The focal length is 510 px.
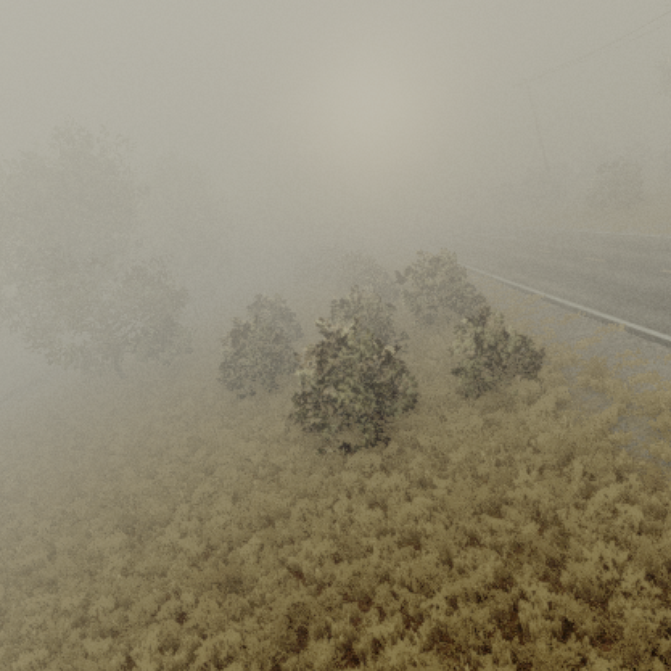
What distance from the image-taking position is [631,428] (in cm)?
1242

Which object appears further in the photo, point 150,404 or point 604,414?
point 150,404

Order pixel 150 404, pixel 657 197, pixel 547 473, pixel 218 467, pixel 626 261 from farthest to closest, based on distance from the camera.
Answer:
pixel 657 197, pixel 150 404, pixel 626 261, pixel 218 467, pixel 547 473

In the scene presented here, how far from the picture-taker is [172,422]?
76.3 ft

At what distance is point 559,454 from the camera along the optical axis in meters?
12.0

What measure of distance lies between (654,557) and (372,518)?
514 centimetres

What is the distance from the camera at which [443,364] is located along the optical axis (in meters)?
19.9

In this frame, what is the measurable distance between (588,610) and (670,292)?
1429 cm

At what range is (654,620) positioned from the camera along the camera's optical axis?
782 cm

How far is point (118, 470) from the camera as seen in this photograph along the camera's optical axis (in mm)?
19737

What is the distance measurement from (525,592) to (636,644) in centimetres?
172

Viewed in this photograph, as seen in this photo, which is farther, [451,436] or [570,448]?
[451,436]

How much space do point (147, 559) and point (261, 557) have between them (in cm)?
334

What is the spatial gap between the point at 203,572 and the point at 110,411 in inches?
848

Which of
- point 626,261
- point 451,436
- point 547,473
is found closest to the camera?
point 547,473

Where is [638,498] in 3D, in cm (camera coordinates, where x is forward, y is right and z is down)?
(1015, 542, 290)

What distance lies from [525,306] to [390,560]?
15878mm

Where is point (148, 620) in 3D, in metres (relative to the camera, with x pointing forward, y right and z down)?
(11.09, -4.03, 6.03)

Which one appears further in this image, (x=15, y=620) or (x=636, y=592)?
(x=15, y=620)

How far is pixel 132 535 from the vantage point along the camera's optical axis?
15.3 meters

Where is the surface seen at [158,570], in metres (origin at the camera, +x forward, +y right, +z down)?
(12.81, -4.43, 5.77)

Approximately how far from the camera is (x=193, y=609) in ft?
36.4
